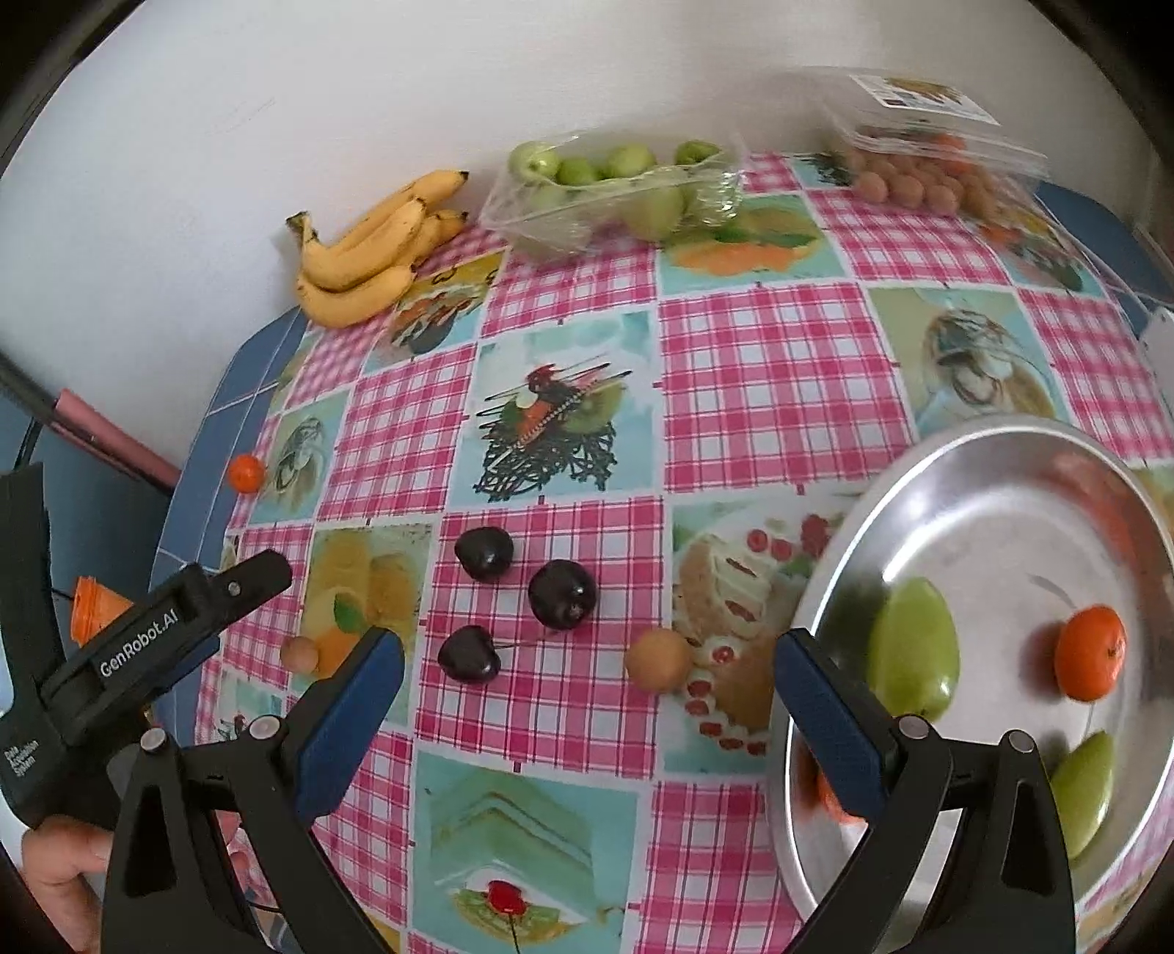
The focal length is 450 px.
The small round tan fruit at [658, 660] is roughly 2.5 centimetres across.
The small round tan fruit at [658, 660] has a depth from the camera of 15.4 centimetres.
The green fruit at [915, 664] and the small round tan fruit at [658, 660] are 9.2 centimetres apart.
